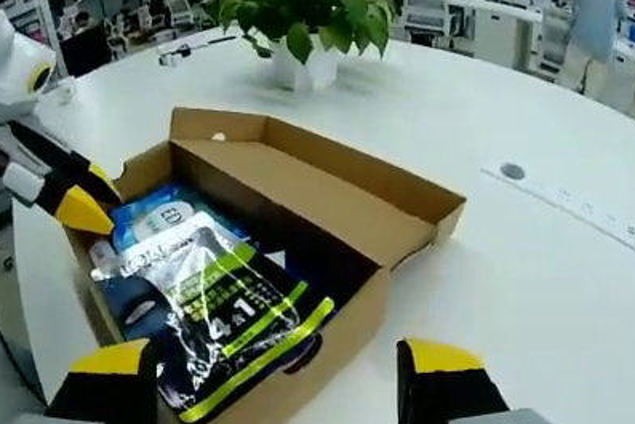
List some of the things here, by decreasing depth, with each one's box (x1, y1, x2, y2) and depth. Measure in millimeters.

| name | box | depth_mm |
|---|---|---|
| white office chair | [109, 16, 130, 59] | 4840 |
| blue plastic package | [109, 182, 248, 253] | 371 |

